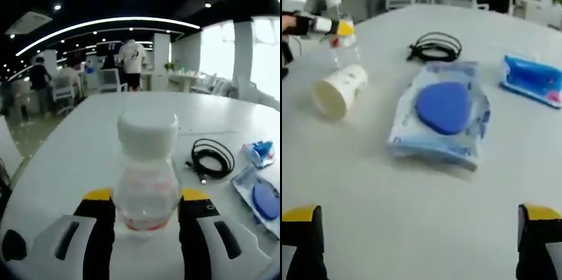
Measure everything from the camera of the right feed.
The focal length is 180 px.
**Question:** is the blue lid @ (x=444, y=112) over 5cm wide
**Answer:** Yes

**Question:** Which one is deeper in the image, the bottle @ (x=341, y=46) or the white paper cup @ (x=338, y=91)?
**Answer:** The bottle

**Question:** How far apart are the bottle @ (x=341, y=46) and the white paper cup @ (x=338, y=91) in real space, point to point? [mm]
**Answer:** 162mm

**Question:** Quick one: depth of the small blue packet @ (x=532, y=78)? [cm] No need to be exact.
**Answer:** 28cm

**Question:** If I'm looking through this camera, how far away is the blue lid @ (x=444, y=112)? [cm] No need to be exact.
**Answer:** 24cm

